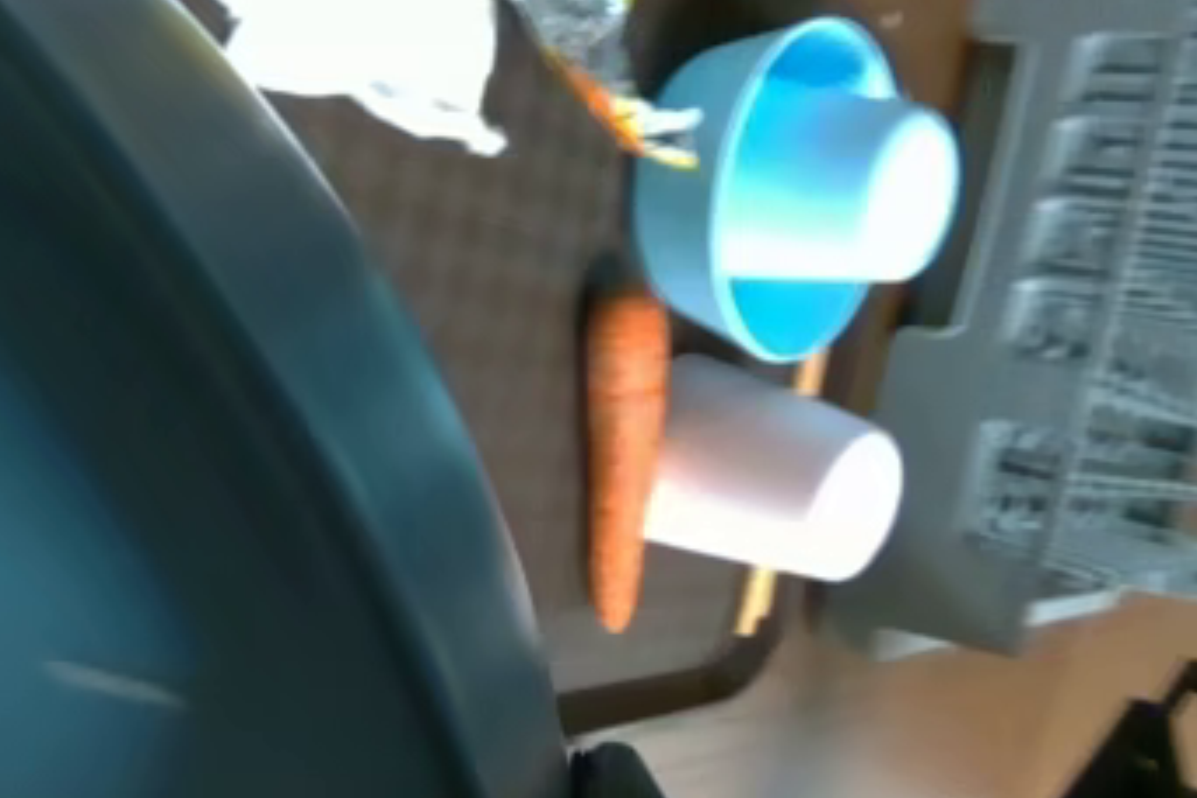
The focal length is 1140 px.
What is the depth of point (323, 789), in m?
0.112
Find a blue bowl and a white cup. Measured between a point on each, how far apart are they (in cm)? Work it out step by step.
Blue bowl: at (778, 320), depth ~ 42.3 cm
White cup: at (778, 495), depth ~ 39.2 cm
Difference in the image plane ~ 6.3 cm
Depth difference = 42.3 - 39.2 = 3.1 cm
Total distance = sqrt(difference in the image plane**2 + depth difference**2) = sqrt(6.3**2 + 3.1**2) = 7.0 cm
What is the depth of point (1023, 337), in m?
0.549
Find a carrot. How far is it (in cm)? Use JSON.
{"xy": [628, 327], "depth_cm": 38.0}
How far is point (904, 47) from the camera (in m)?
0.532
